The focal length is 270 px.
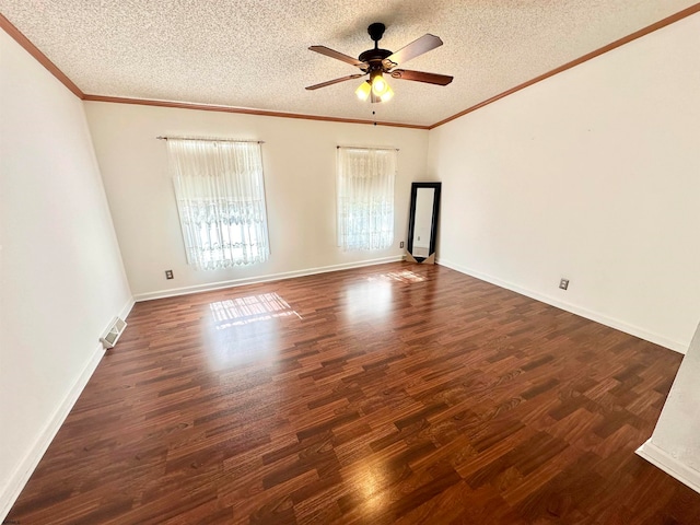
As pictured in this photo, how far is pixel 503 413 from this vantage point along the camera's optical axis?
5.32ft

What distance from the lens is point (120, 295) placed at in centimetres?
293

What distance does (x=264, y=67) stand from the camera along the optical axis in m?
2.37

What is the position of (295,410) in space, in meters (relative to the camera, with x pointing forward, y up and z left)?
(1.66, -0.93, 0.34)

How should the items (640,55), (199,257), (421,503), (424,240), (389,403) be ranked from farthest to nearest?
(424,240)
(199,257)
(640,55)
(389,403)
(421,503)

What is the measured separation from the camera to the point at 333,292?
11.6 ft

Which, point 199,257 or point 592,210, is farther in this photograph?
point 199,257

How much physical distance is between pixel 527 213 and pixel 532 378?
210 centimetres

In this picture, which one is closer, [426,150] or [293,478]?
[293,478]

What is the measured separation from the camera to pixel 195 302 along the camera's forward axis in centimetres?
329

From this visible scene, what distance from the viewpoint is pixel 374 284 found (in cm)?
377

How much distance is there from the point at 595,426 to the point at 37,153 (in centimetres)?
393

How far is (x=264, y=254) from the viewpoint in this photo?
12.6 ft

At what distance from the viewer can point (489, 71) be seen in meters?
2.63

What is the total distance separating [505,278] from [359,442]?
305 cm

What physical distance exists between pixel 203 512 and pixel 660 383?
287 centimetres

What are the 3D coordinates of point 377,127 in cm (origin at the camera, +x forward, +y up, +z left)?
(420, 214, -44)

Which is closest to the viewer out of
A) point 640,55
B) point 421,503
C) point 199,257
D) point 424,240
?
point 421,503

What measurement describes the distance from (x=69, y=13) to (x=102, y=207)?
180 cm

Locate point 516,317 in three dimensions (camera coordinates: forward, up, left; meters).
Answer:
(2.77, -0.58, -1.74)

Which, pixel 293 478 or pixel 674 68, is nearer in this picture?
pixel 293 478

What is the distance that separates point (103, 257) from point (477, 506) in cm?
353

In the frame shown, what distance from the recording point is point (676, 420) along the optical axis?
1.26 m
